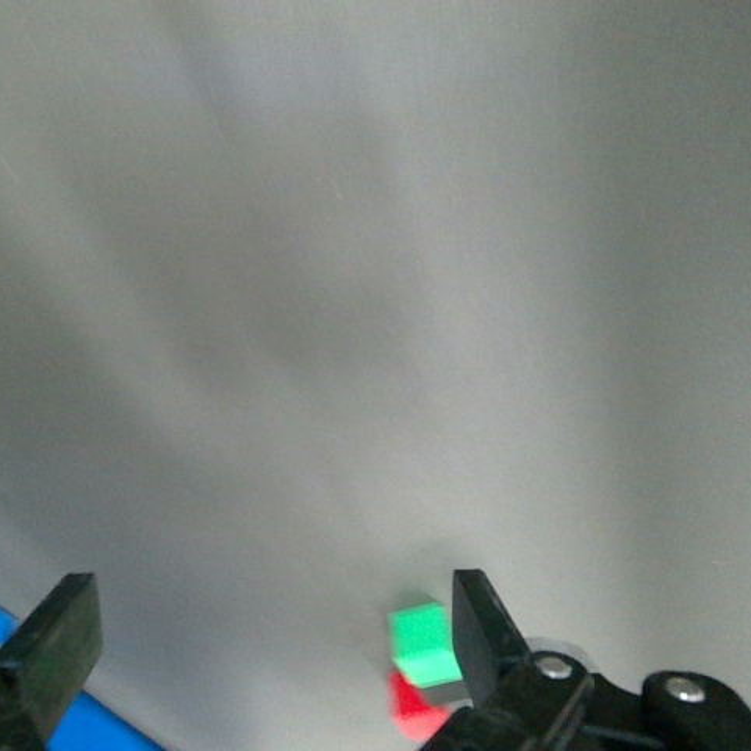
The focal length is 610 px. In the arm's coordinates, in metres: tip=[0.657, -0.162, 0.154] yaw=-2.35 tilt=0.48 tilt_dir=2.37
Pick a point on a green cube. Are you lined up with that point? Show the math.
Green cube: pixel (424, 657)
Going straight down, the gripper lands at: (291, 340)
Offset right in the picture ≈ 0.077 m
Offset up in the picture ≈ -0.218 m
Picture right, in the arm's axes = (cos(yaw), sin(yaw)) = (cos(-2.35), sin(-2.35)) = (-0.703, -0.711)
Picture up, in the arm's axes = (-sin(yaw), cos(yaw)) = (0.711, -0.703)
Move = offset right * picture right + offset up * picture up = 0.077 * (-0.703, -0.711) + (-0.218) * (0.711, -0.703) = (-0.209, 0.099) m
New position = tip + move = (0.657, -0.162) + (-0.209, 0.099) = (0.448, -0.063) m
Distance to move = sqrt((-0.209)^2 + 0.099^2) = 0.231 m
Lined up (within 0.02 m)? 0.231 >= 0.02, so no
